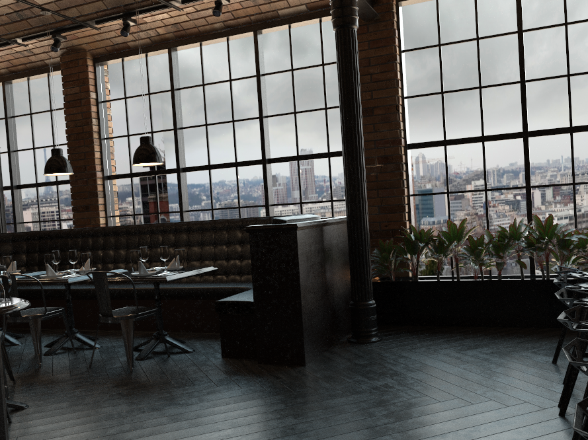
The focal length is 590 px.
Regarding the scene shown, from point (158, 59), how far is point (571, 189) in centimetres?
521

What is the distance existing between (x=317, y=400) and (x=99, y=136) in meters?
5.55

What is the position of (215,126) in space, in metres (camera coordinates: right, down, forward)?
(-0.99, -1.18, 7.42)

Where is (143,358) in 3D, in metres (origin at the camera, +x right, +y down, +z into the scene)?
(-1.35, 1.25, 5.26)

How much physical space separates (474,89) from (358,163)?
1763 millimetres

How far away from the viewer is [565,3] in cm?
582

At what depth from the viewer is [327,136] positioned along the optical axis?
6830 millimetres

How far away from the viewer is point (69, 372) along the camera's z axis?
4.99 metres

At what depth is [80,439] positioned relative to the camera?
342 cm

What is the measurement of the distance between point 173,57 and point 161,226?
7.29 ft

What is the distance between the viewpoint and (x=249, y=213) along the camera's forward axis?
23.9 ft

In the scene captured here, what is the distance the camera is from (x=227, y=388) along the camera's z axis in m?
4.24

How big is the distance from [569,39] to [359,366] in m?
3.88

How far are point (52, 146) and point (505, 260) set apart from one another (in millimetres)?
6322

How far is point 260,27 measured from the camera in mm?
7023

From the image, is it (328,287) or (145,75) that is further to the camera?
(145,75)

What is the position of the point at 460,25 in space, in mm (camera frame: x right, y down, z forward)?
(1754, -2049, 6221)

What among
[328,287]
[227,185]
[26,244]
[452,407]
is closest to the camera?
[452,407]

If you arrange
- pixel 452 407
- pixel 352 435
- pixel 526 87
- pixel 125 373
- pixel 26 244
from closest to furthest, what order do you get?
pixel 352 435 < pixel 452 407 < pixel 125 373 < pixel 526 87 < pixel 26 244

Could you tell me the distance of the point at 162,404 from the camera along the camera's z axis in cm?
396

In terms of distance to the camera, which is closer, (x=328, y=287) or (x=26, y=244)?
(x=328, y=287)

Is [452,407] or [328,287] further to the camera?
[328,287]

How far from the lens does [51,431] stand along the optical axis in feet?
11.7
